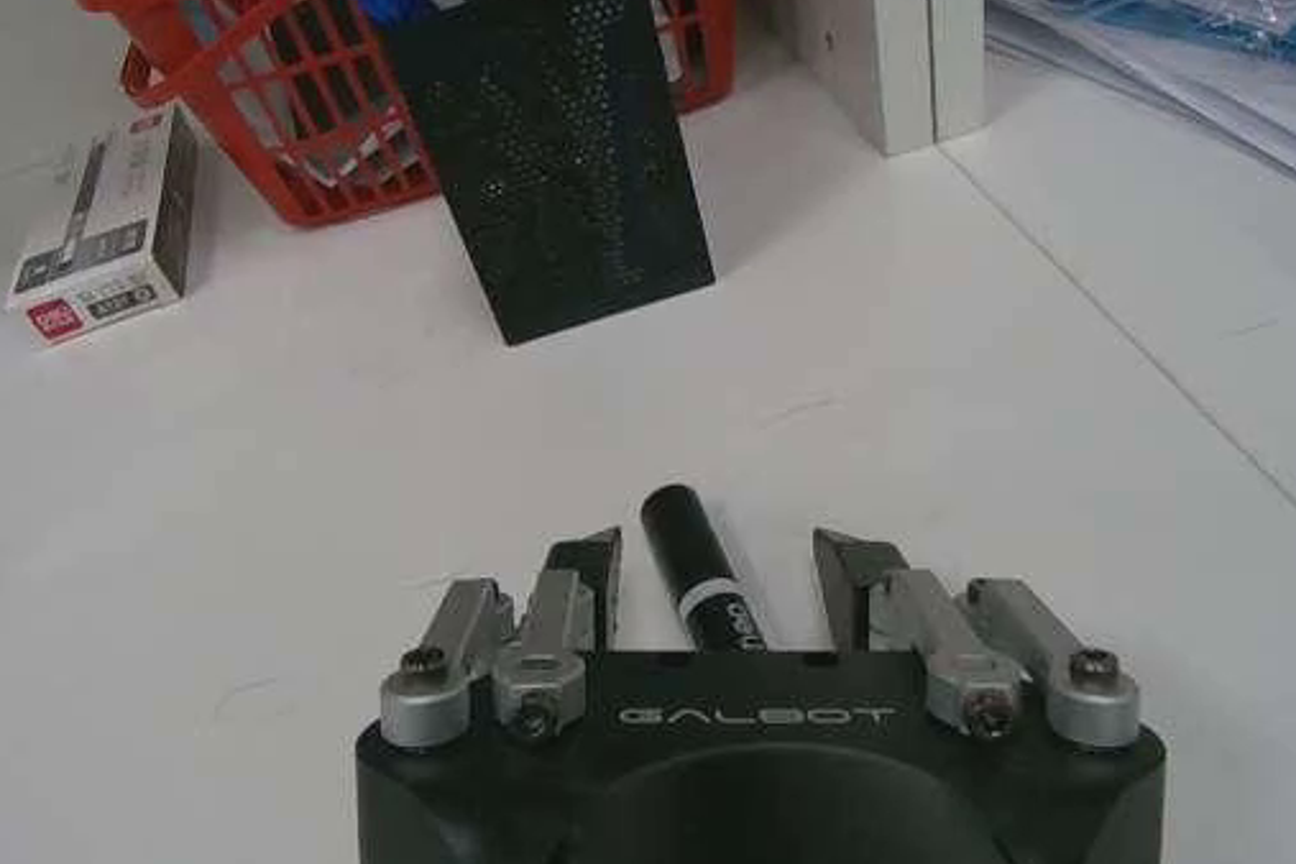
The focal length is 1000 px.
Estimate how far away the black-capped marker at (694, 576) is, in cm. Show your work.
Physical size: about 1.5 cm
Endpoints: (667, 590), (727, 561)
Size in the image = sqrt((727 - 667)^2 + (590 - 561)^2) = 67 px
Depth = focal length * physical size / size in the image = 1000 * 1.5 / 67 = 22.4 cm
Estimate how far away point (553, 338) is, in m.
0.32
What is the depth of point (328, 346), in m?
0.34
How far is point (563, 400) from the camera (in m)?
0.30
